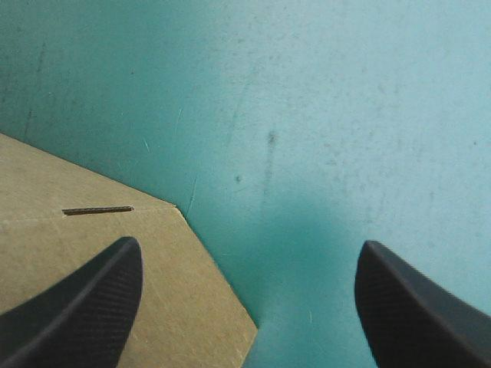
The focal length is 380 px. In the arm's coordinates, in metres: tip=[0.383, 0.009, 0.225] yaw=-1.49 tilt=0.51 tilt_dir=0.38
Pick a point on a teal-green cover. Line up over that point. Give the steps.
Teal-green cover: pixel (307, 115)
Where the gripper would land: (278, 237)
Offset right in the image ≈ 0.020 m
Offset up in the image ≈ 0.087 m
Image right, in the arm's axes = (cos(yaw), sin(yaw)) = (cos(-1.49), sin(-1.49)) = (0.081, -0.997)
Image up, in the arm's axes = (-sin(yaw), cos(yaw)) = (0.997, 0.081)
Move = offset right * image right + offset up * image up = 0.020 * (0.081, -0.997) + 0.087 * (0.997, 0.081) = (0.088, -0.013) m
New position = tip + move = (0.383, 0.009) + (0.088, -0.013) = (0.471, -0.004) m
Length of the move = sqrt(0.088^2 + (-0.013)^2) = 0.089 m
Lined up before the move (within 0.02 m)? 0.089 >= 0.02, so no
